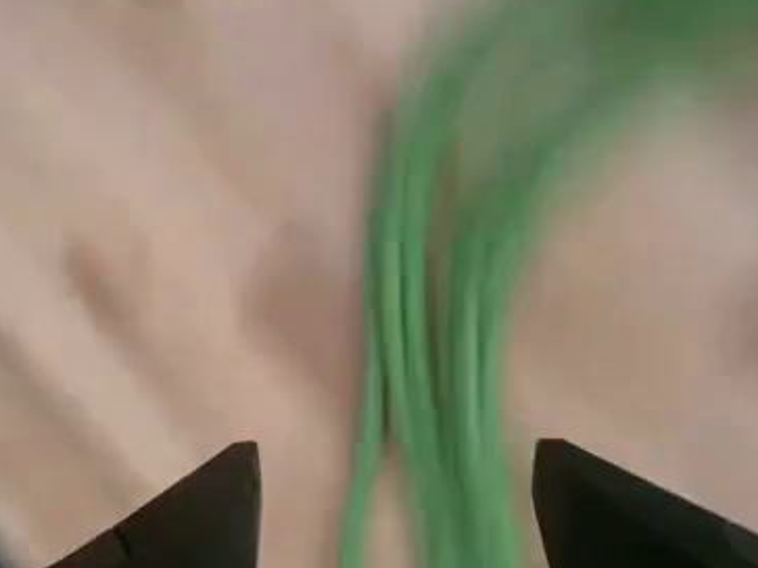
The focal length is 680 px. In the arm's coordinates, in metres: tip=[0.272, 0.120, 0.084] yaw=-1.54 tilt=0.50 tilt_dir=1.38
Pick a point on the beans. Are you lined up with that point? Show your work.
Beans: at (472, 314)
Spot straight below the gripper: (540, 344)
Offset right in the image ≈ -0.020 m
Offset up in the image ≈ 0.007 m
Image right, in the arm's axes = (cos(yaw), sin(yaw)) = (cos(-1.54), sin(-1.54)) = (0.031, -1.000)
Image up, in the arm's axes = (-sin(yaw), cos(yaw)) = (1.000, 0.031)
Move = offset right × image right + offset up × image up = -0.020 × (0.031, -1.000) + 0.007 × (1.000, 0.031) = (0.006, 0.020) m
New position = tip + move = (0.272, 0.120) + (0.006, 0.020) = (0.278, 0.140) m
Distance to move = √(0.006² + 0.020²) = 0.021 m
Lined up (within 0.02 m)? 0.021 ≥ 0.02, so no
